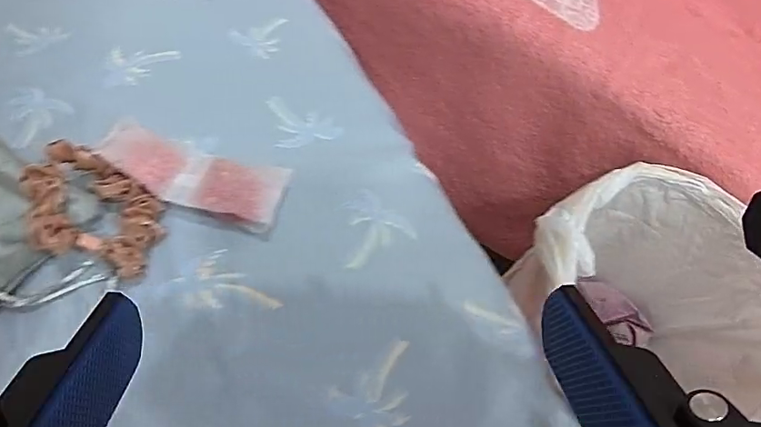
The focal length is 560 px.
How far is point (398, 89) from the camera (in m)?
0.512
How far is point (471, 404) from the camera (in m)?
0.238
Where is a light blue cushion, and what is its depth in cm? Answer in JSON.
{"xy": [240, 365], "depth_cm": 23.4}
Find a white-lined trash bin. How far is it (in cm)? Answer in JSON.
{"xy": [721, 274], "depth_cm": 37.1}
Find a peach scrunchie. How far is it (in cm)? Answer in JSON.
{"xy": [90, 206], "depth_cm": 25.9}
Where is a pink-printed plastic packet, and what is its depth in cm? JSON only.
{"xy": [204, 179], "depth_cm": 28.6}
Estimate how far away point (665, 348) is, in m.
0.422
